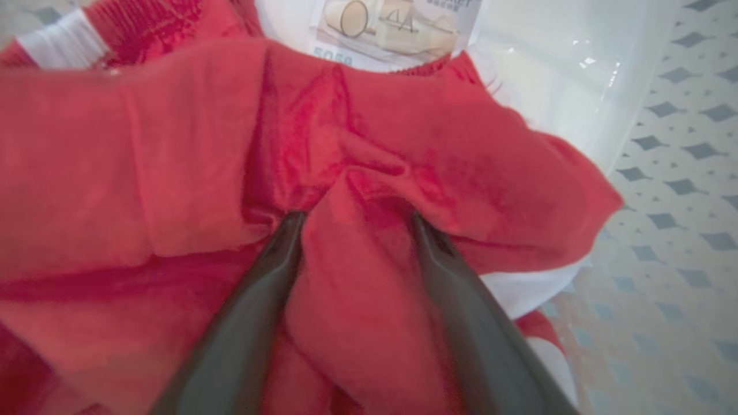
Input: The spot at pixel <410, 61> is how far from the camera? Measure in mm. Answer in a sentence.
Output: That's 129 mm.
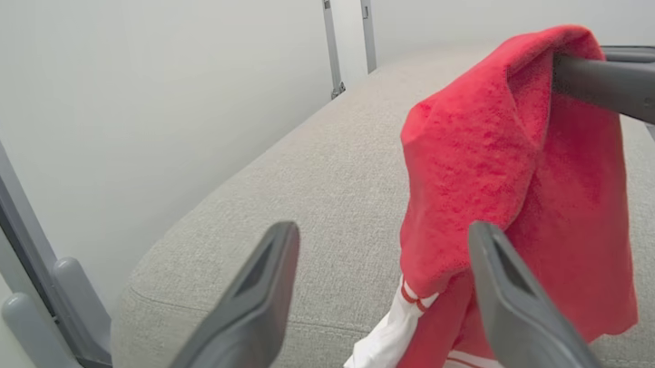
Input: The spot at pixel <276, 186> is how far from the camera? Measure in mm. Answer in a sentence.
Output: That's 503 mm.
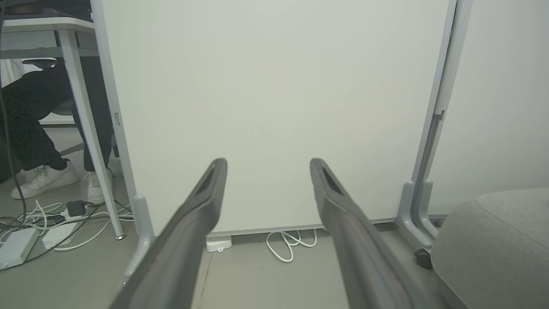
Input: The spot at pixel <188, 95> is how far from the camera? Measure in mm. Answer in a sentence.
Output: That's 621 mm.
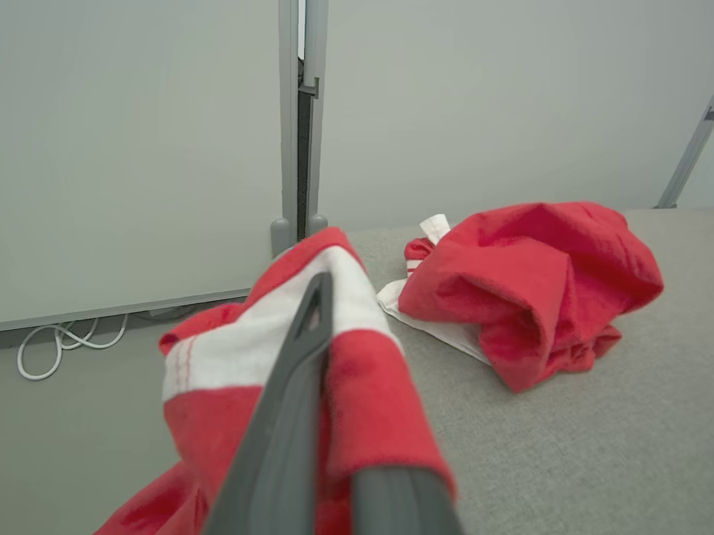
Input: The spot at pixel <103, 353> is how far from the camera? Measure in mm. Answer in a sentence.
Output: That's 696 mm.
